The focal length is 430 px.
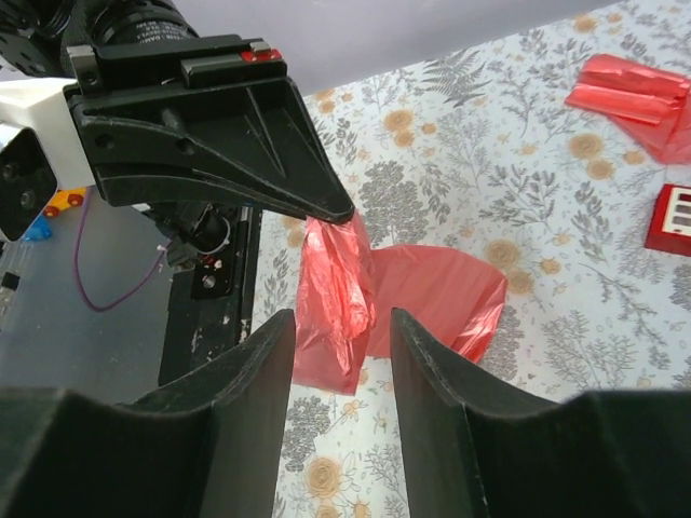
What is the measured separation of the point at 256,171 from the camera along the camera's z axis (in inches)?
7.69

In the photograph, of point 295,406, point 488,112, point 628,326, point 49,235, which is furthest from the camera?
point 49,235

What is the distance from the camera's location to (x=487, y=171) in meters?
0.564

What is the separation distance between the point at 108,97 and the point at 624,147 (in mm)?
559

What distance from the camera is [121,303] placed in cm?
68.8

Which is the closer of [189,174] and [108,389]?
[189,174]

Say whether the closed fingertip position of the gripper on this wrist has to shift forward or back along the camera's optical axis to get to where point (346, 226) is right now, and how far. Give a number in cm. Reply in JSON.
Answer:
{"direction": "forward", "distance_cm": 5.2}

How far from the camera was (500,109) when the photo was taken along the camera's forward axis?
60.1 centimetres

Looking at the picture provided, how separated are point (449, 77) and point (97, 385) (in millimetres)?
717

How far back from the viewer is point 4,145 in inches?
6.89

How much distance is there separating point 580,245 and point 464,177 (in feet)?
0.558

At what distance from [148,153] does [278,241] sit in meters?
0.445

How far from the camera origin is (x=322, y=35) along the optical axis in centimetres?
70.9

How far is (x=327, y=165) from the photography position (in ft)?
0.680

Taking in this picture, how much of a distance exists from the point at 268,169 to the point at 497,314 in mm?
342

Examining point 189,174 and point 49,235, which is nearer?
point 189,174

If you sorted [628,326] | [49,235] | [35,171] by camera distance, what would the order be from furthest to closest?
[49,235]
[628,326]
[35,171]

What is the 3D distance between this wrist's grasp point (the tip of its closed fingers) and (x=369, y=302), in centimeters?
4.2

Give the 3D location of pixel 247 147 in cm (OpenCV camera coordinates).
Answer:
(-4.7, -5.6, 20.2)

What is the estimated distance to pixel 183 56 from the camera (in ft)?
0.635

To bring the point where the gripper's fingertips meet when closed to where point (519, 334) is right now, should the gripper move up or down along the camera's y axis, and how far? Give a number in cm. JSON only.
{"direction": "down", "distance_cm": 5.7}

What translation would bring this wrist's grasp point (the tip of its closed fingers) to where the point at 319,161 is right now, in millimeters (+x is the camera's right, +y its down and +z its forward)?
(-12, -70, 60)

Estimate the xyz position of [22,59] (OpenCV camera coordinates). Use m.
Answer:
(-0.203, -0.128, 0.264)

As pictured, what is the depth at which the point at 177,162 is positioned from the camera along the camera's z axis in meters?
0.193

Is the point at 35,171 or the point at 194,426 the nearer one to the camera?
the point at 194,426

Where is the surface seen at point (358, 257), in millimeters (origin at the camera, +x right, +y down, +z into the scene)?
(6, -3, 197)
